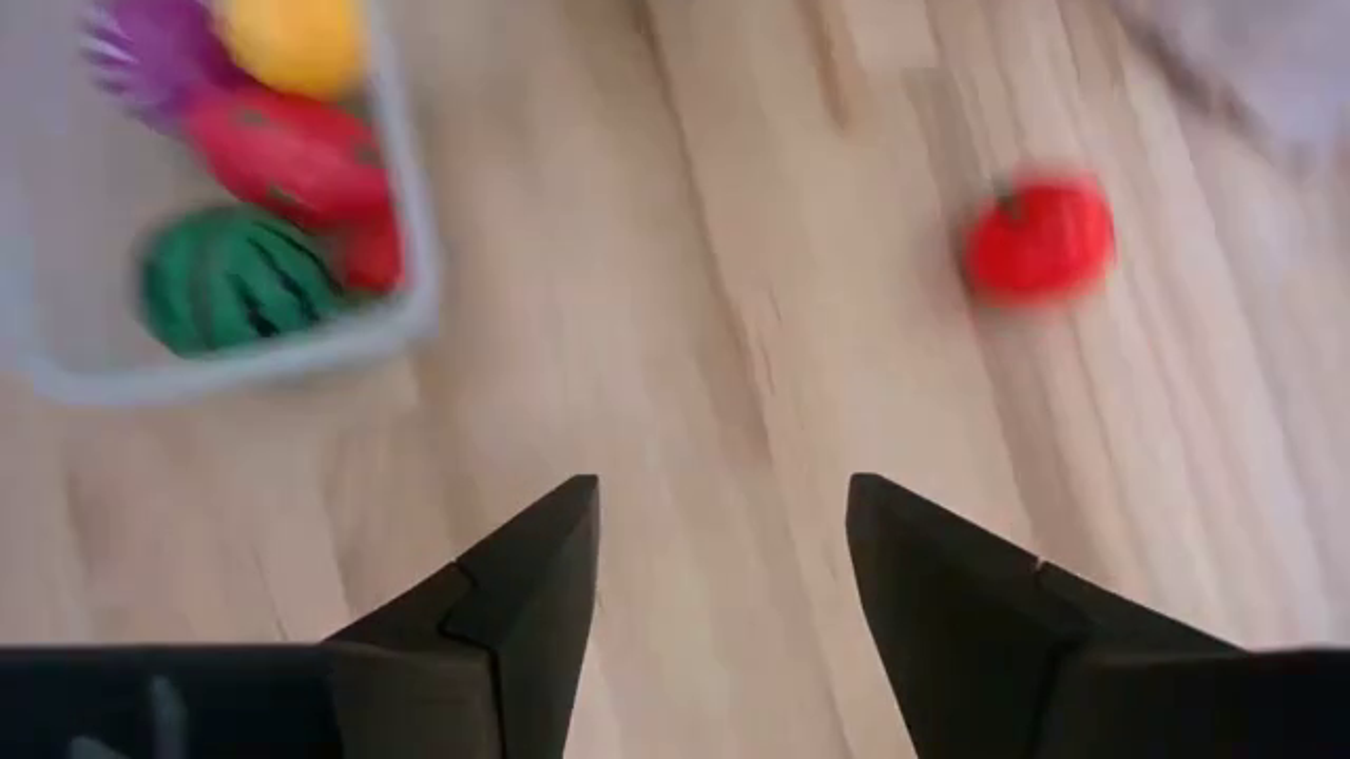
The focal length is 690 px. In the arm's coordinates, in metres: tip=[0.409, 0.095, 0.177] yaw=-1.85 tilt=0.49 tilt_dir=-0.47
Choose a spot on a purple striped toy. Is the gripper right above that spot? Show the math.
Purple striped toy: at (152, 49)
Where the gripper would land: (652, 479)
Gap right in the picture ≈ -0.181 m
Gap up in the picture ≈ 0.151 m
Picture right, in the arm's axes = (cos(yaw), sin(yaw)) = (cos(-1.85), sin(-1.85)) = (-0.276, -0.961)
Picture up, in the arm's axes = (-sin(yaw), cos(yaw)) = (0.961, -0.276)
Move = gap right * picture right + gap up * picture up = -0.181 * (-0.276, -0.961) + 0.151 * (0.961, -0.276) = (0.195, 0.132) m
Target = tip + move = (0.409, 0.095) + (0.195, 0.132) = (0.604, 0.227) m
Distance to move = sqrt(0.195^2 + 0.132^2) = 0.235 m
Lined up (within 0.02 m)? 0.235 >= 0.02, so no
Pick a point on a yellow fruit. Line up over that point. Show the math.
Yellow fruit: at (292, 39)
Where the gripper would land: (652, 479)
Gap right in the picture ≈ -0.125 m
Gap up in the picture ≈ 0.145 m
Picture right, in the arm's axes = (cos(yaw), sin(yaw)) = (cos(-1.85), sin(-1.85)) = (-0.276, -0.961)
Picture up, in the arm's axes = (-sin(yaw), cos(yaw)) = (0.961, -0.276)
Move = gap right * picture right + gap up * picture up = -0.125 * (-0.276, -0.961) + 0.145 * (0.961, -0.276) = (0.174, 0.080) m
Target = tip + move = (0.409, 0.095) + (0.174, 0.080) = (0.583, 0.175) m
Distance to move = sqrt(0.174^2 + 0.080^2) = 0.192 m
Lined up to begin with (within 0.02 m)? 0.192 >= 0.02, so no
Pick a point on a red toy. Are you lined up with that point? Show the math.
Red toy: at (287, 150)
Where the gripper would land: (652, 479)
Gap right in the picture ≈ -0.133 m
Gap up in the picture ≈ 0.115 m
Picture right, in the arm's axes = (cos(yaw), sin(yaw)) = (cos(-1.85), sin(-1.85)) = (-0.276, -0.961)
Picture up, in the arm's axes = (-sin(yaw), cos(yaw)) = (0.961, -0.276)
Move = gap right * picture right + gap up * picture up = -0.133 * (-0.276, -0.961) + 0.115 * (0.961, -0.276) = (0.147, 0.096) m
Target = tip + move = (0.409, 0.095) + (0.147, 0.096) = (0.556, 0.191) m
Distance to move = sqrt(0.147^2 + 0.096^2) = 0.176 m
Lined up (within 0.02 m)? 0.176 >= 0.02, so no
